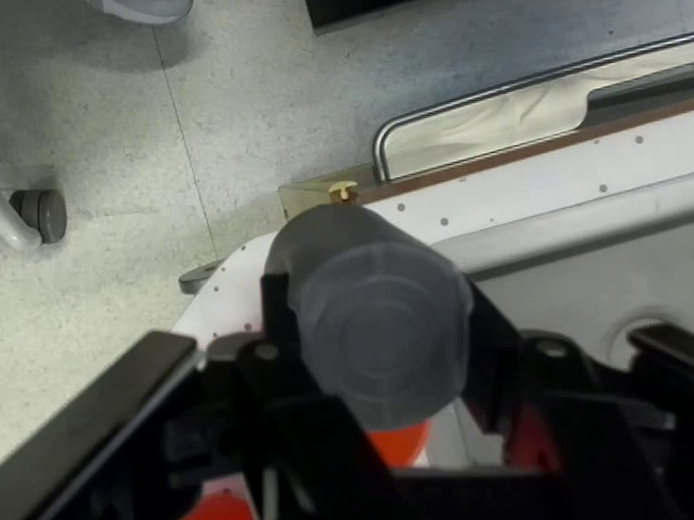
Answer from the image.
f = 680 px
Query: camera to point (82, 414) distance pls
Result: About 9.9 cm.
Query: Can you tell me which is farther away, point (629, 151) or point (477, 98)?
Result: Point (477, 98).
Query: Which of point (685, 245) and point (451, 436) is the camera farther from?
Result: Point (685, 245).
Query: Estimate the camera's range to point (247, 107).
Result: About 80.2 cm.
Query: how far between point (82, 414) and point (477, 98)
Result: About 33.9 cm.
Query: What is the distance between the camera and point (54, 315)?
Result: About 80.0 cm.
Query: Measure the straight-line distance from point (247, 107) to point (451, 436).
Result: About 60.6 cm.
Query: Using depth, how far is point (685, 245) from point (629, 151)?
Result: About 10.1 cm.
